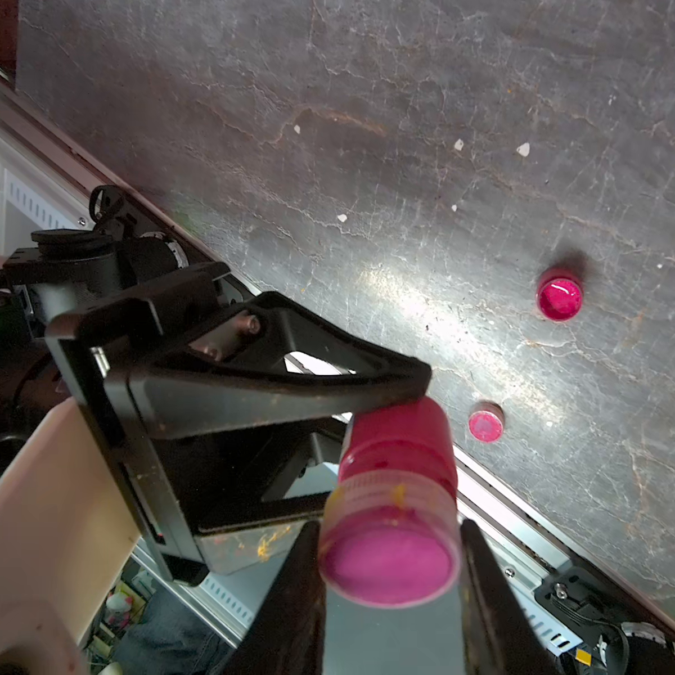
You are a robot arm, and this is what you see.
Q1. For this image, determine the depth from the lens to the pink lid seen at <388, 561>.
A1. 8cm

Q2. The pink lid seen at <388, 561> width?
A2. 3cm

